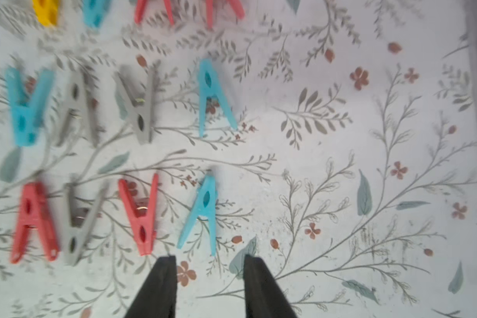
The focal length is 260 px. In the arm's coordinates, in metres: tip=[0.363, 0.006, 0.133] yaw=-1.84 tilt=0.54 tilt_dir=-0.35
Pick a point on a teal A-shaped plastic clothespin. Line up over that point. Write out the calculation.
Teal A-shaped plastic clothespin: pixel (205, 205)
Where the gripper would land: (203, 206)
Gap right in the image ≈ 0.002 m
Gap up in the image ≈ 0.001 m
Image right, in the arm's axes = (cos(yaw), sin(yaw)) = (cos(-1.84), sin(-1.84)) = (-0.266, -0.964)
Image up, in the arm's axes = (-sin(yaw), cos(yaw)) = (0.964, -0.266)
Move = gap right * image right + gap up * image up = 0.002 * (-0.266, -0.964) + 0.001 * (0.964, -0.266) = (0.000, -0.002) m
New position = tip + move = (0.363, 0.006) + (0.000, -0.002) = (0.363, 0.004) m
Distance to move = sqrt(0.000^2 + (-0.002)^2) = 0.002 m
Lined up to begin with (within 0.02 m)? 0.002 < 0.02, so yes
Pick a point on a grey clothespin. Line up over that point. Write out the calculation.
Grey clothespin: pixel (138, 106)
Where the gripper would land: (203, 206)
Gap right in the image ≈ -0.050 m
Gap up in the image ≈ 0.071 m
Image right, in the arm's axes = (cos(yaw), sin(yaw)) = (cos(-1.84), sin(-1.84)) = (-0.266, -0.964)
Image up, in the arm's axes = (-sin(yaw), cos(yaw)) = (0.964, -0.266)
Move = gap right * image right + gap up * image up = -0.050 * (-0.266, -0.964) + 0.071 * (0.964, -0.266) = (0.082, 0.029) m
New position = tip + move = (0.363, 0.006) + (0.082, 0.029) = (0.445, 0.035) m
Distance to move = sqrt(0.082^2 + 0.029^2) = 0.087 m
Lined up to begin with (within 0.02 m)? 0.087 >= 0.02, so no
